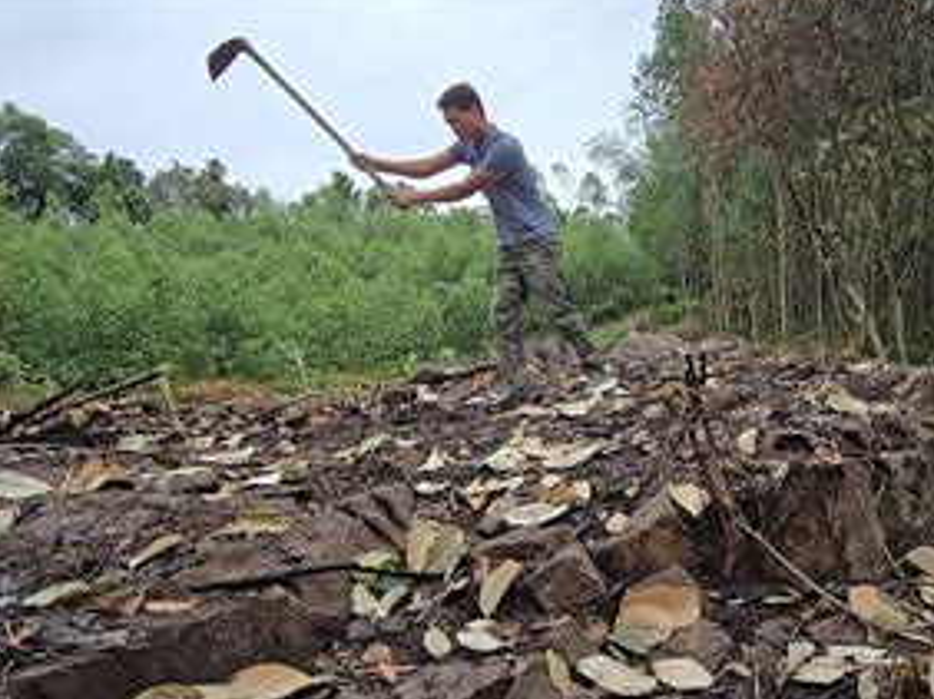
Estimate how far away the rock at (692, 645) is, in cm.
192.9
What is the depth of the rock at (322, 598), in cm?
200.6
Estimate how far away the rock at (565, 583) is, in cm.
204.3
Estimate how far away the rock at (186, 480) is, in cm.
265.1
